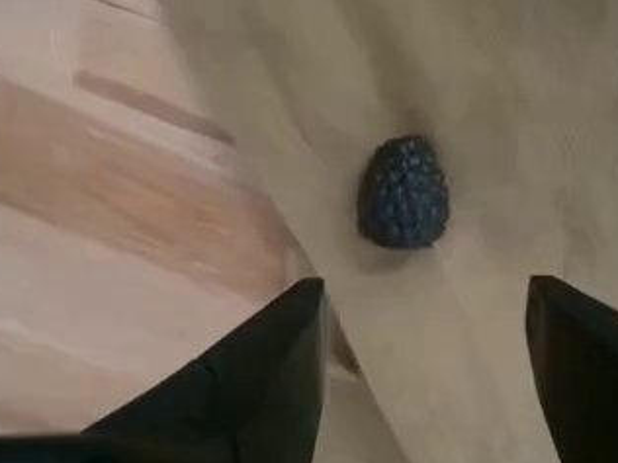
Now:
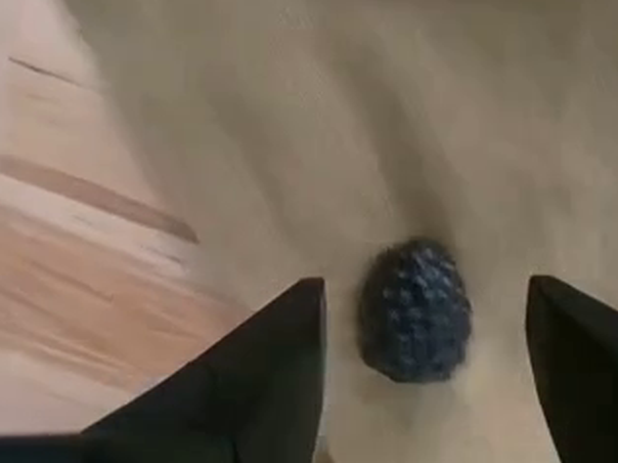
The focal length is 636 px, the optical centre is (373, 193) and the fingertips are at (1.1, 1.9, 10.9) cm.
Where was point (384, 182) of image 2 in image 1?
[377, 88]
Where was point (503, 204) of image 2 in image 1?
[473, 106]
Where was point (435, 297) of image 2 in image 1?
[417, 179]
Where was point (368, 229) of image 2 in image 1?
[364, 125]
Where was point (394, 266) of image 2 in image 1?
[384, 155]
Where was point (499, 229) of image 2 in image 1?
[470, 127]
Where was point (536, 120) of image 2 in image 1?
[499, 40]
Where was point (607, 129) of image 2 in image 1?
[556, 49]
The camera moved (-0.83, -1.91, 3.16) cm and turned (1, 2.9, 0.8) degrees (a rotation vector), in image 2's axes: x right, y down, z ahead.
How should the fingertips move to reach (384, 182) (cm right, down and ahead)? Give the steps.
Match in image 1: (377, 88)
Lens distortion: small
Corrected for the turn = (377, 88) rotated by (-1, -2.9, -0.8) degrees = (343, 99)
Shift in y = 99 - 182 = -83 px
Pixels from centre = 99 - 193 = -94 px
Depth = (focal length · move down - pixels from centre · move ahead) / shift = (636 · (-1.91) - (-94) · 3.16) / (-83) = (-1214.76 - (-297.04)) / (-83) = -917.72 / (-83) = 11.1 cm
Right of the camera = (x - centre x) · depth / focal length = (384 - 373) · 11.1 / 636 = 0.2 cm
Down from the camera = (y - centre y) · depth / focal length = (182 - 193) · 11.1 / 636 = -0.2 cm
From the fingertips = (right, down, depth) - fingertips = (0.2, -0.2, 11.1) - (1.1, 1.9, 10.9) = (-0.9, -2.1, 0.2) cm
Between the fingers? no
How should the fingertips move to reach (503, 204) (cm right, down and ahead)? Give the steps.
Match in image 1: (473, 106)
Lens distortion: small
Corrected for the turn = (473, 106) rotated by (-1, -2.9, -0.8) degrees = (439, 117)
Shift in y = 117 - 204 = -87 px
Pixels from centre = 117 - 193 = -76 px
Depth = (focal length · move down - pixels from centre · move ahead) / shift = (636 · (-1.91) - (-76) · 3.16) / (-87) = (-1214.76 - (-240.16)) / (-87) = -974.6 / (-87) = 11.2 cm
Right of the camera = (x - centre x) · depth / focal length = (503 - 373) · 11.2 / 636 = 2.3 cm
Down from the camera = (y - centre y) · depth / focal length = (204 - 193) · 11.2 / 636 = 0.2 cm
From the fingertips = (right, down, depth) - fingertips = (2.3, 0.2, 11.2) - (1.1, 1.9, 10.9) = (1.2, -1.7, 0.3) cm
Between the fingers? maybe
